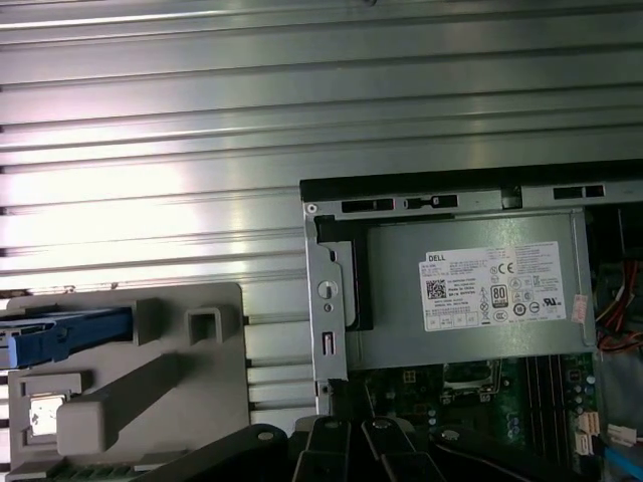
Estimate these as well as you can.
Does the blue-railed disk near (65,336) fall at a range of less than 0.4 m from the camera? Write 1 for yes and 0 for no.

1

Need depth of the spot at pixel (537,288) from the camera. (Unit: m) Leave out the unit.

0.214

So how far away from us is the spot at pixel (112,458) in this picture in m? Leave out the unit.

0.355

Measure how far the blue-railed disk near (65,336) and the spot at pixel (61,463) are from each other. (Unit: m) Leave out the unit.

0.187

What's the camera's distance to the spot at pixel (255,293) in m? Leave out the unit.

0.369

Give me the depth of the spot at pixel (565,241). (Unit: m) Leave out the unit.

0.215

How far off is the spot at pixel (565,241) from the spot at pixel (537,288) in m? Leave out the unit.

0.030

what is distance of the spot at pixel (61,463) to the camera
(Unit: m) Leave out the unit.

0.349

